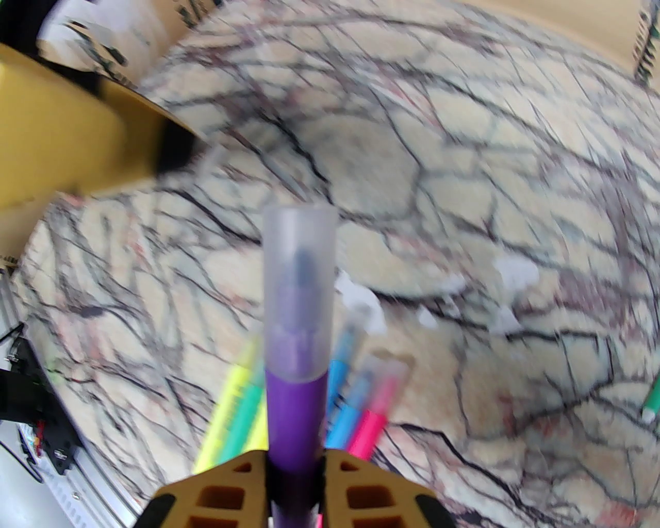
Estimate the distance between the camera and the slim purple plastic marker seen at [295, 412]. Round it. 7 cm.
What's the range from the camera to point [63, 339]? Round it. 33 cm.
I want to know how far point [15, 309] is from the camera. Round it. 40 cm.
Between point [154, 141] and point [355, 124], which is nearer the lens? Point [154, 141].
How far away from the viewer does point [112, 465] sit? Round it. 25 cm.
what is distance of point [513, 98] to the camera
Round it. 25 cm.
Tell me how far into the scene point [27, 316] sits, measured from the camera. Round it. 37 cm.
